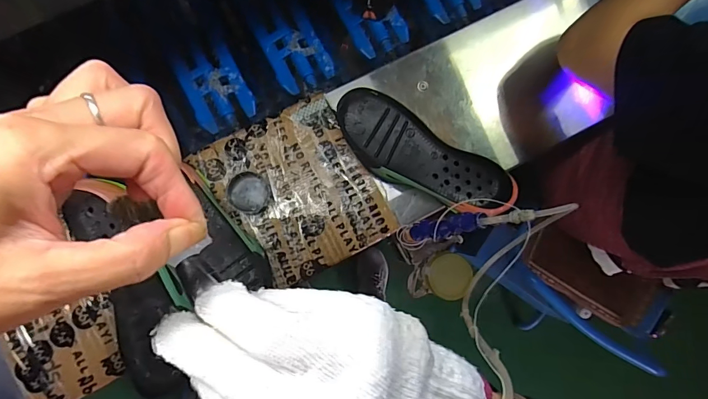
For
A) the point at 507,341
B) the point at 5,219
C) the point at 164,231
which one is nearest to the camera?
the point at 5,219

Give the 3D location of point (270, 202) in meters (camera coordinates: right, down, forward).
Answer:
(-0.123, 0.004, 0.595)

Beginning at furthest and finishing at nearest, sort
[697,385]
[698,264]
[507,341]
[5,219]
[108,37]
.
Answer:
1. [507,341]
2. [697,385]
3. [108,37]
4. [698,264]
5. [5,219]

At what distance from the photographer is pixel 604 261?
0.754 m

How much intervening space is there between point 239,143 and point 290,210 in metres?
0.126

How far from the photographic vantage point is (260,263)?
0.575m

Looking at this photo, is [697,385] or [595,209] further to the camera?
[697,385]

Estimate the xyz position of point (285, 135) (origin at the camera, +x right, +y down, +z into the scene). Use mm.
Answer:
(-103, -96, 609)

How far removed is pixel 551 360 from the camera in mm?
1280

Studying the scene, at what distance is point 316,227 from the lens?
1.970 ft

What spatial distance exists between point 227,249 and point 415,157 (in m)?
0.306

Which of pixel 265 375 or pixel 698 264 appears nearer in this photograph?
pixel 265 375

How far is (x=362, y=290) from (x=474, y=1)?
2.822 ft

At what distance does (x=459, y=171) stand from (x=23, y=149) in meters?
0.544

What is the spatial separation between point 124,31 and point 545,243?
936mm

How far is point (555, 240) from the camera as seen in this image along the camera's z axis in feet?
2.919

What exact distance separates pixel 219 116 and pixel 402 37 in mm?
331

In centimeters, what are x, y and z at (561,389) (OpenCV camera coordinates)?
(65.5, 60.0, 127.5)

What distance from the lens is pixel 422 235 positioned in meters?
0.579

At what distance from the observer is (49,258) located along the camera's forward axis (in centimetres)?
13.8

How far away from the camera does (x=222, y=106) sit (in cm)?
63.2

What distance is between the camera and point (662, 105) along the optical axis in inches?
26.53

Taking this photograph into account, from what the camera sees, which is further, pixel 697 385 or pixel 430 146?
pixel 697 385
